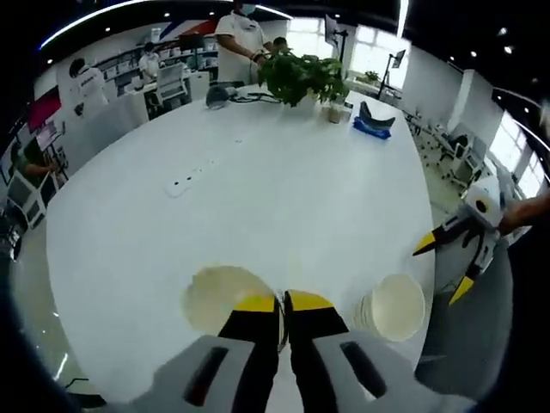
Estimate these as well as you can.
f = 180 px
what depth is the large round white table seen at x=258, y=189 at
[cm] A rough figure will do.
39
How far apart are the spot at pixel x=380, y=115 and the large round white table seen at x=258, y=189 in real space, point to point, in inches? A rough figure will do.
43
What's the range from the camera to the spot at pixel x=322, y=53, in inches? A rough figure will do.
142
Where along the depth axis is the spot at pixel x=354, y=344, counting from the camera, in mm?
46
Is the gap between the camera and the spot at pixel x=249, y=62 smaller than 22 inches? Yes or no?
No
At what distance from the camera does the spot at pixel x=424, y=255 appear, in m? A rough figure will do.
0.30
